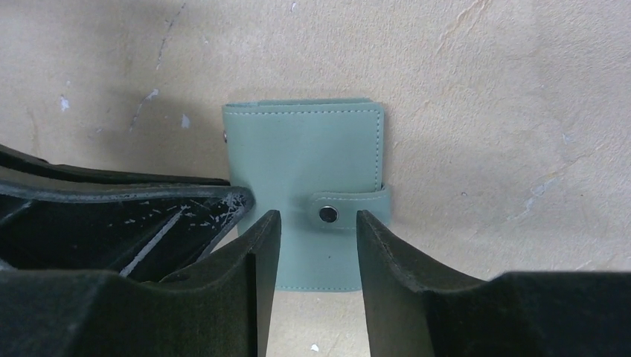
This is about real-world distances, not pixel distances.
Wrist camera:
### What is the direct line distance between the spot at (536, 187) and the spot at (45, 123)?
Roughly 0.271 m in a straight line.

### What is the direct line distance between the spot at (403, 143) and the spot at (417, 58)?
Roughly 0.040 m in a straight line.

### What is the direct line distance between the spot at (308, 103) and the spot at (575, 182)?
Roughly 0.138 m in a straight line.

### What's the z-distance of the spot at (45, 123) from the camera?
Looks like 0.183 m.

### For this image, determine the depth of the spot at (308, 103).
Roughly 0.156 m from the viewpoint.

